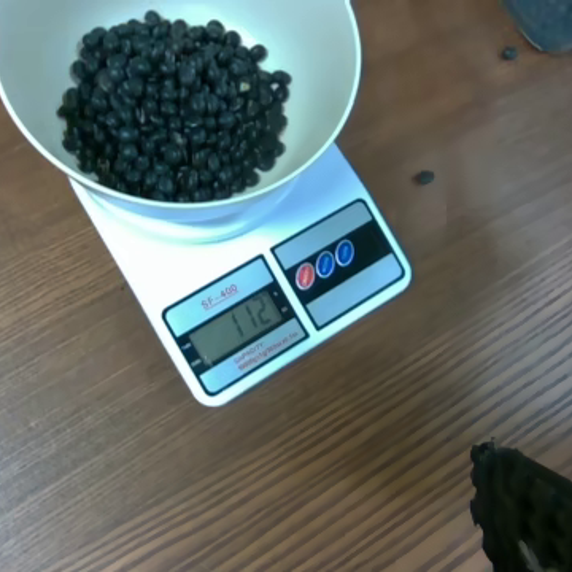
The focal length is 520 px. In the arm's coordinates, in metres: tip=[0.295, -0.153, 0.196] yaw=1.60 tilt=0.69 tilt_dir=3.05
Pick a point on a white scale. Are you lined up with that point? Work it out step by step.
White scale: at (251, 288)
Where the gripper would land, going straight down: (206, 427)
Offset right in the image ≈ 0.023 m
Offset up in the image ≈ 0.078 m
Image right, in the arm's axes = (cos(yaw), sin(yaw)) = (cos(1.60), sin(1.60)) = (-0.029, 1.000)
Image up, in the arm's axes = (-sin(yaw), cos(yaw)) = (-1.000, -0.029)
Move = offset right · image right + offset up · image up = 0.023 · (-0.029, 1.000) + 0.078 · (-1.000, -0.029) = (-0.079, 0.021) m
Target = tip + move = (0.295, -0.153) + (-0.079, 0.021) = (0.216, -0.132) m
Distance to move = √((-0.079)² + 0.021²) = 0.082 m
Lined up (within 0.02 m)? 0.082 ≥ 0.02, so no
